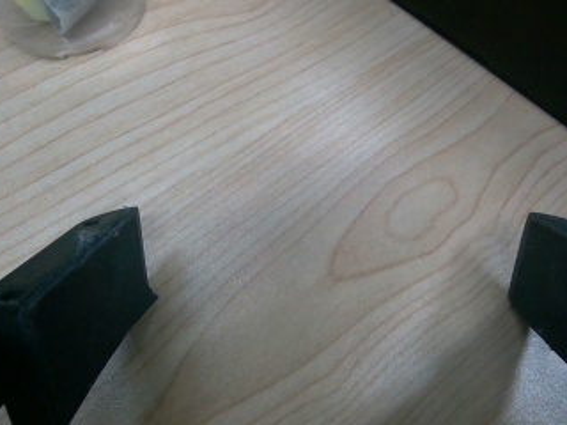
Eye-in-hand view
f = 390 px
Please tell me the depth of the point at (295, 135) as seen from the camera.
1) 117 mm
2) 216 mm
3) 34 mm
4) 63 mm
Answer: 1
Guess how far the point at (213, 199) is from the lens.
1) 108 mm
2) 160 mm
Answer: 1
Which sits closer to the camera, the point at (473, 59) or the point at (222, 314), in this frame?
1) the point at (222, 314)
2) the point at (473, 59)
Answer: 1
Give me the depth of the point at (456, 408).
1) 22 mm
2) 54 mm
3) 85 mm
4) 34 mm
Answer: 3
Find the depth of the point at (149, 29).
1) 283 mm
2) 67 mm
3) 580 mm
4) 138 mm
Answer: 4
How far from the camera would you say the point at (521, 117) is?
1) 118 mm
2) 74 mm
3) 303 mm
4) 189 mm
Answer: 1
Not the pixel distance, the real one: how far is the point at (149, 29) from the point at (456, 408)?
1) 69 mm
2) 149 mm
3) 320 mm
Answer: 2
